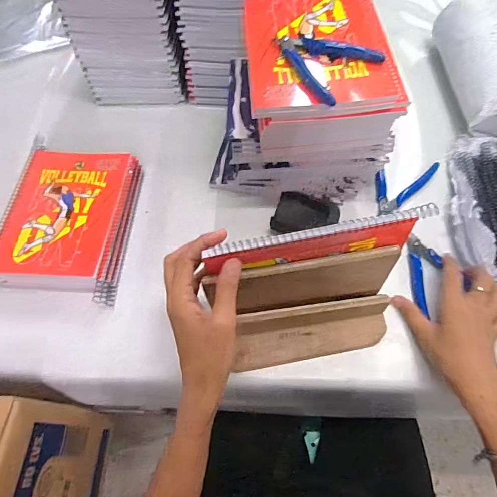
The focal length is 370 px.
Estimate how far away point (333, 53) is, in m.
0.404
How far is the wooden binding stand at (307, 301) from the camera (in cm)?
39.6
